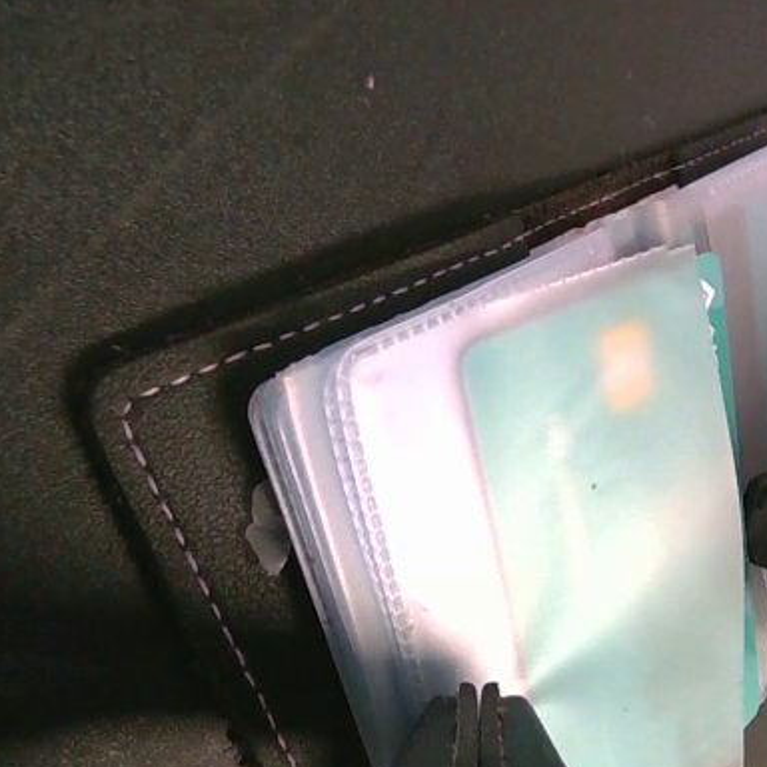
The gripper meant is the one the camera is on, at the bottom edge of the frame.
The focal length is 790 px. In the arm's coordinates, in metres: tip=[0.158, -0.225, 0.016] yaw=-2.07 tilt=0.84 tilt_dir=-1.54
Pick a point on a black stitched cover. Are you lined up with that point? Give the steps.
Black stitched cover: pixel (162, 450)
Spot straight below the gripper: (419, 712)
Error right in the picture: about -0.034 m
Error up in the picture: about 0.035 m
Picture right, in the arm's axes = (cos(yaw), sin(yaw)) = (cos(-2.07), sin(-2.07)) = (-0.479, -0.878)
Picture up, in the arm's axes = (-sin(yaw), cos(yaw)) = (0.878, -0.479)
Move = error right * picture right + error up * picture up = -0.034 * (-0.479, -0.878) + 0.035 * (0.878, -0.479) = (0.047, 0.013) m
Goal = tip + move = (0.158, -0.225) + (0.047, 0.013) = (0.205, -0.212) m
Length of the move = sqrt(0.047^2 + 0.013^2) = 0.049 m
Lined up (within 0.02 m)? 0.049 >= 0.02, so no
